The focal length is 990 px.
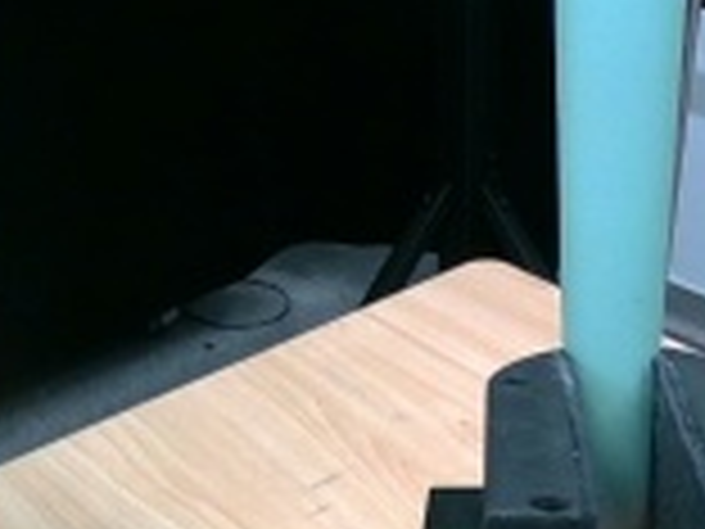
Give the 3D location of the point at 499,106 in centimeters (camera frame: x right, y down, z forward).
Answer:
(26.2, -27.5, 173.7)

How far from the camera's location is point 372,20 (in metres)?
1.917

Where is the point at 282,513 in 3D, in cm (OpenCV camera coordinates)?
(-3.9, 14.2, 56.5)

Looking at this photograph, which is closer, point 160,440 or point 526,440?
point 526,440

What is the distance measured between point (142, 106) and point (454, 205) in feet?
1.777

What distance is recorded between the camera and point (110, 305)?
179.6 centimetres

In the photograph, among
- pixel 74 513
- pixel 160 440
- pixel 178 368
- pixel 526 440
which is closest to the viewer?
pixel 526 440

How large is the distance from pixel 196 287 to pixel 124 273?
149mm

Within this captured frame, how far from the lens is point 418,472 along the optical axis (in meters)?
0.587

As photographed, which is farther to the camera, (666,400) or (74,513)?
(74,513)

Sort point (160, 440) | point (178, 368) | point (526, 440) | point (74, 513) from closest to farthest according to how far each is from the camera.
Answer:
point (526, 440) → point (74, 513) → point (160, 440) → point (178, 368)

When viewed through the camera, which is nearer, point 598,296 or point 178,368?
point 598,296

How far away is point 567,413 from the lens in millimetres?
89

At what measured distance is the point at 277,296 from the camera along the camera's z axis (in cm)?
208.9

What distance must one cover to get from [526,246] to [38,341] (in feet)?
2.727

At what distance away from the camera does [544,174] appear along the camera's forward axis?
1699 mm

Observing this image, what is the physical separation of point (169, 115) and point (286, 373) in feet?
3.643

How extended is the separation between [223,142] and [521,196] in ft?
1.743

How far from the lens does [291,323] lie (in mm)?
1984

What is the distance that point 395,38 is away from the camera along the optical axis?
1.957m

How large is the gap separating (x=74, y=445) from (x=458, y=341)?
0.873 feet

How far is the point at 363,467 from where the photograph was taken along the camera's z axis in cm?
59.5

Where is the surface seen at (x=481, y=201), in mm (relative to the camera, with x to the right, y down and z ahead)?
(233, -111, 1752)
